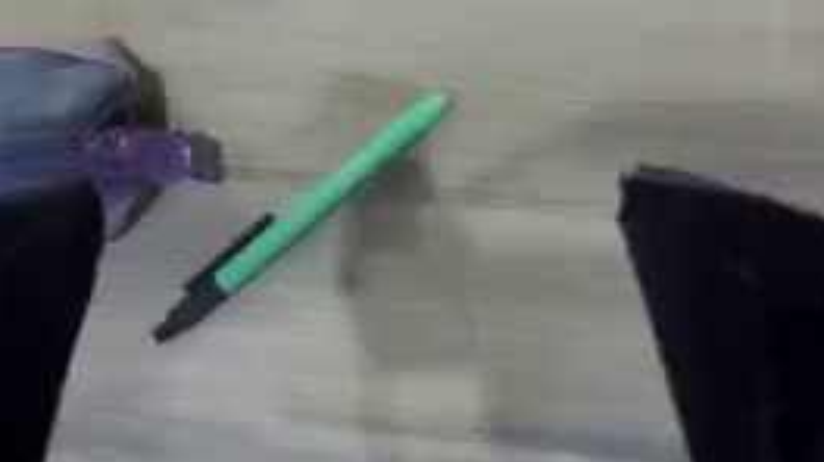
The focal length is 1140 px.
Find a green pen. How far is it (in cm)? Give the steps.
Location: (282, 229)
Edges: (153, 332), (446, 93)
Apparent size = √((446 - 153)² + (332 - 93)²) = 378 px
Physical size ≈ 14.6 cm
Depth = focal length · physical size / apparent size = 1140 · 14.6 / 378 = 44.0 cm
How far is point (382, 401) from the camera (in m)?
0.435
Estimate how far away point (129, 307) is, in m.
0.450
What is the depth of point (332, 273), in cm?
44.1
